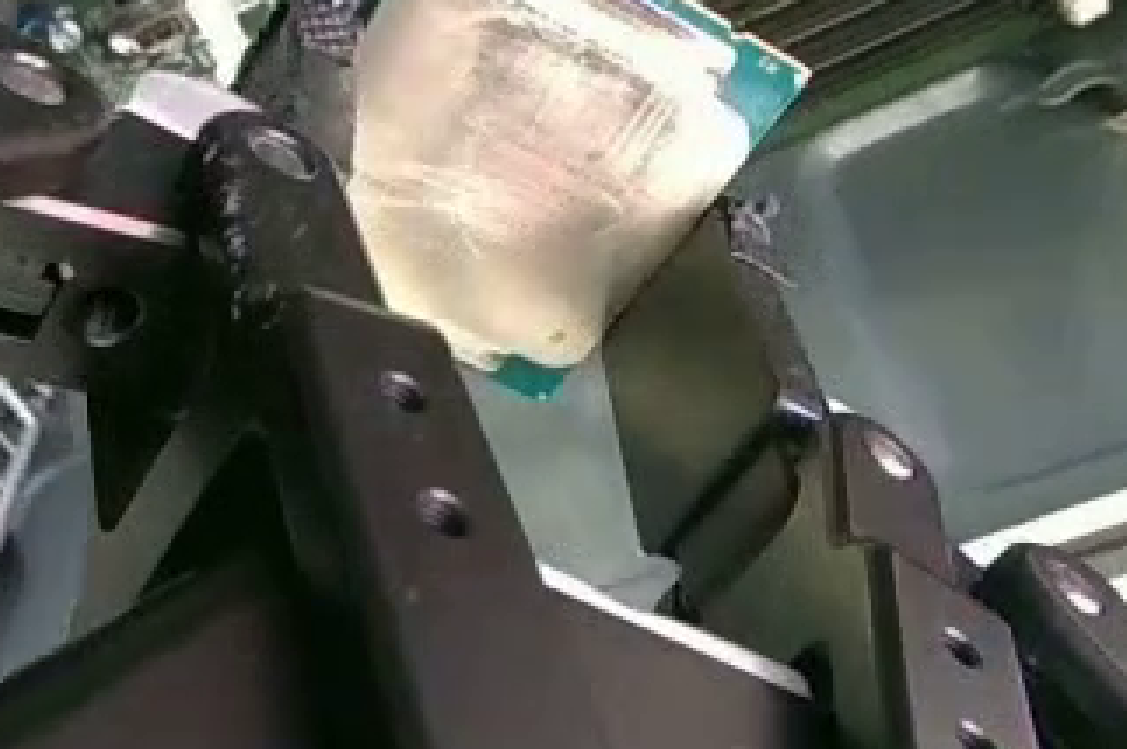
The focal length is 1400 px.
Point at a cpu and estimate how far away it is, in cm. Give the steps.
Position in the image: (551, 138)
Opposite edges: (356, 52), (678, 236)
Apparent size = sqrt((678 - 356)**2 + (236 - 52)**2) = 371 px
True size ~ 4.1 cm
Distance from the camera = focal length * true size / apparent size = 1400 * 4.1 / 371 = 15.5 cm
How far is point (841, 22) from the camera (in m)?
0.34
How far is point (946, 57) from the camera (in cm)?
34.2
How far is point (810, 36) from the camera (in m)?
0.34
